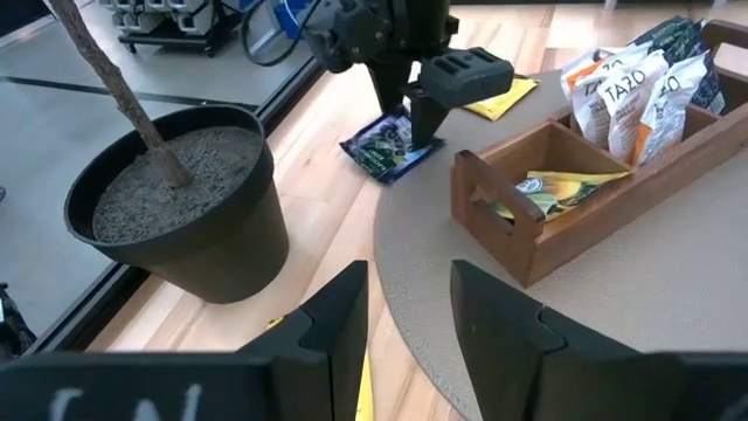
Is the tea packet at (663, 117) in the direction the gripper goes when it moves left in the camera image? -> no
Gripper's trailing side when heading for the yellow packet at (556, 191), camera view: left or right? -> left
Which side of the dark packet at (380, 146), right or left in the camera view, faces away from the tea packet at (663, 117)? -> left
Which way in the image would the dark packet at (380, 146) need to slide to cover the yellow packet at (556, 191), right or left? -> right
